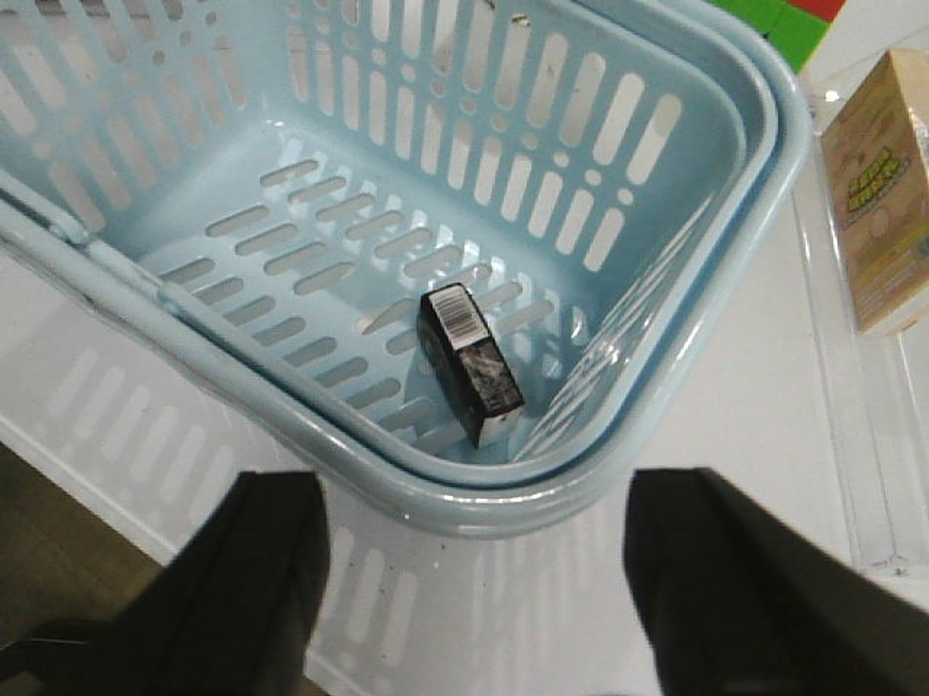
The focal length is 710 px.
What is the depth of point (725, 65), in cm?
28.0
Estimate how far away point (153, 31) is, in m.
0.35
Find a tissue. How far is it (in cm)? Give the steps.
Pixel: (472, 366)
Edges: (431, 292), (501, 431)
Size in pixels = √((501 - 431)² + (431 - 292)²) = 156 px
True size ≈ 7.6 cm
Distance from the camera = focal length × true size / size in pixels = 710 × 7.6 / 156 = 34.6 cm
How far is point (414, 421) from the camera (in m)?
0.38
